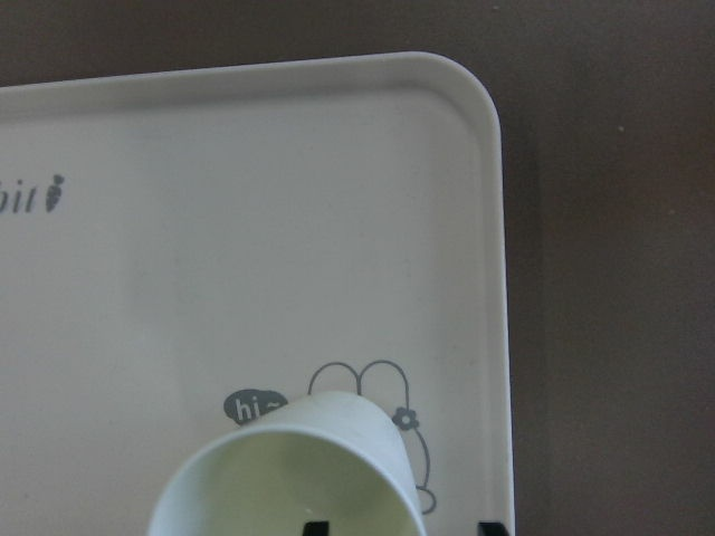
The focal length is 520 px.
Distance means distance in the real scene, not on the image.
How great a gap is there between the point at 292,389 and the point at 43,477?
0.406 ft

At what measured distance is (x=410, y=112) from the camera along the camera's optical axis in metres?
0.212

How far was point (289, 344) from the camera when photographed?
8.62 inches

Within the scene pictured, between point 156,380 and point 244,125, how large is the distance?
0.117m

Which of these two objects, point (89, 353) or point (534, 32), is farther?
point (89, 353)

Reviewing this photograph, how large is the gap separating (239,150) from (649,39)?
0.171 meters

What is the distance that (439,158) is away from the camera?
21.0 centimetres

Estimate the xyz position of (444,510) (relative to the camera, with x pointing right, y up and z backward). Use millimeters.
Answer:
(35, -99, -210)

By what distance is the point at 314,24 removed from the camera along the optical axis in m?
0.220

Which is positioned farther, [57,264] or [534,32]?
[57,264]

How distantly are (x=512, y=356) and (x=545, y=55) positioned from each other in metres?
0.122

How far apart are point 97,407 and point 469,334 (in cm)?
16.6

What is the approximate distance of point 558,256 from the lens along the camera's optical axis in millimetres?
206

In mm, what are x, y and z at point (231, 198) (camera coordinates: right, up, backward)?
(-55, 29, -223)

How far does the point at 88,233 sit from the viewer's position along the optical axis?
232mm

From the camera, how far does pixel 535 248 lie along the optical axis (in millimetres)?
207

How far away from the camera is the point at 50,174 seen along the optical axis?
23.4cm

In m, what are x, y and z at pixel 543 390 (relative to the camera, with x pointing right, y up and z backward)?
(0.074, -0.049, -0.206)

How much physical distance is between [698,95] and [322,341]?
178 millimetres

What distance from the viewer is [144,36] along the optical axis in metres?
0.230
